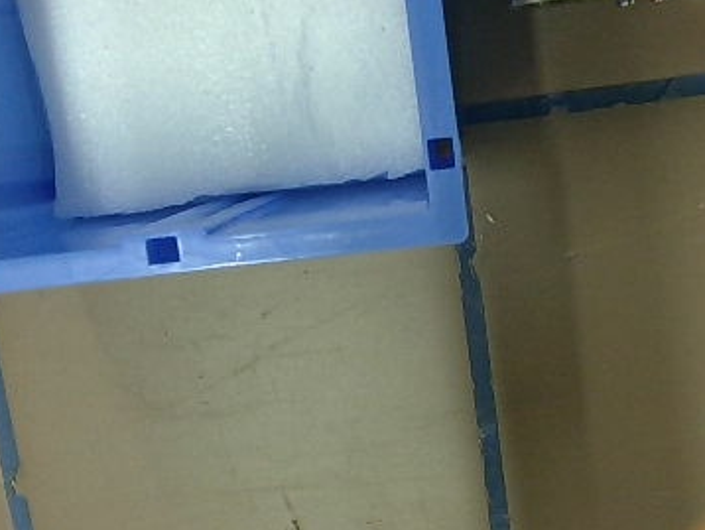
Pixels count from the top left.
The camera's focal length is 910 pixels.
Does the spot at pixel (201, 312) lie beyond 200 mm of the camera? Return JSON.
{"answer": true}

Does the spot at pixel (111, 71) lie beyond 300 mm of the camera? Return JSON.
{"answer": true}

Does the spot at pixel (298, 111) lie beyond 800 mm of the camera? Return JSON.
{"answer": false}

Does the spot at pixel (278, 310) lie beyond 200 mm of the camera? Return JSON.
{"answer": true}

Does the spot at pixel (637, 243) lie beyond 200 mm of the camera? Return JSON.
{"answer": true}

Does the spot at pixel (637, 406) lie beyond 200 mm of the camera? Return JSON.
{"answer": true}

